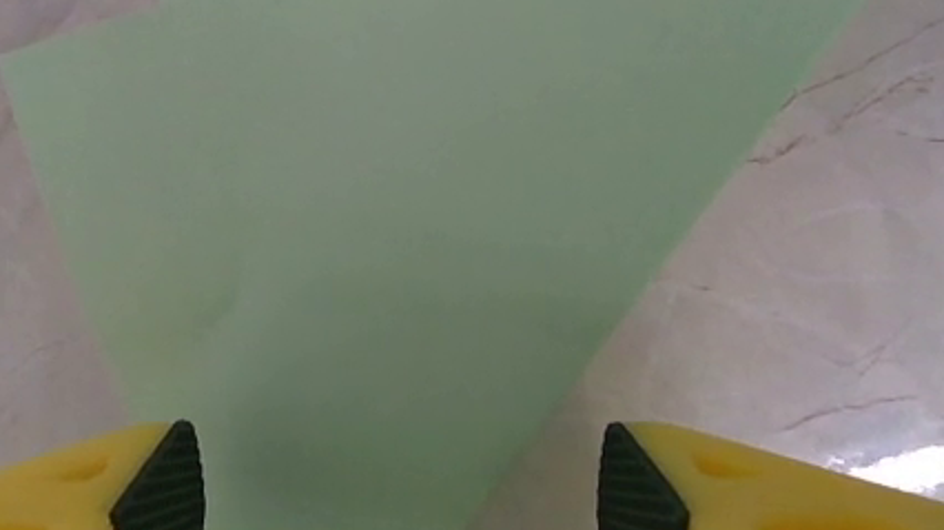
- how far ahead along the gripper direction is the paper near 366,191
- The paper near 366,191: 3.4 centimetres.
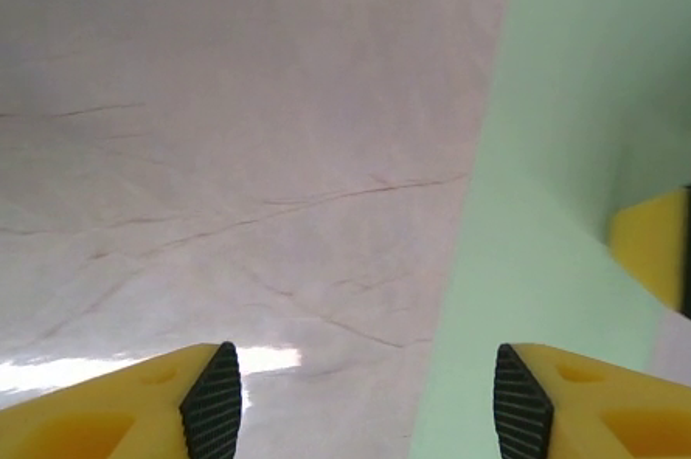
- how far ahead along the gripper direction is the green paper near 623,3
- The green paper near 623,3: 14.3 centimetres.
